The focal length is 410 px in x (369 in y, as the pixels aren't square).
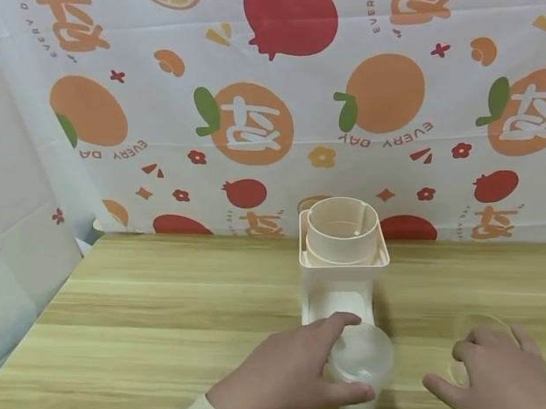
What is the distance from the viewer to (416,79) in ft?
1.739

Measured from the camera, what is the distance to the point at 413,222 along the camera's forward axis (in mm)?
736

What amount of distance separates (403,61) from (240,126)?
25.4 cm

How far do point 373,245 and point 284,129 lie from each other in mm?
231

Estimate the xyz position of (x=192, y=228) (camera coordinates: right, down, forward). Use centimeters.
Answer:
(-14.9, 4.8, 80.3)

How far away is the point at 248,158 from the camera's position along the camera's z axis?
65.2 cm

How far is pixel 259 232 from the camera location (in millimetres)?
793

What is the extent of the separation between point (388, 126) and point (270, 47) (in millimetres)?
213

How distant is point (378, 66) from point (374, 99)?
0.176ft

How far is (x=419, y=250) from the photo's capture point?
75.3 cm

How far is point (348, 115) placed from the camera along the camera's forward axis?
579mm

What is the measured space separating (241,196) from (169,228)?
0.179m

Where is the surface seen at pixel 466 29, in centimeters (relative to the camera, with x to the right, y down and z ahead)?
(24.3, -24.2, 47.7)

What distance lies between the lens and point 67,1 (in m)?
0.501

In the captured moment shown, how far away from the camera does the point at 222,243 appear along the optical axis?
2.586 feet

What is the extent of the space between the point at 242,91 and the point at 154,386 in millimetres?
441

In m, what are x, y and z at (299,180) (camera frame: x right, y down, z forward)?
(0.044, -0.044, 0.681)

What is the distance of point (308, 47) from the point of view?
19.97 inches
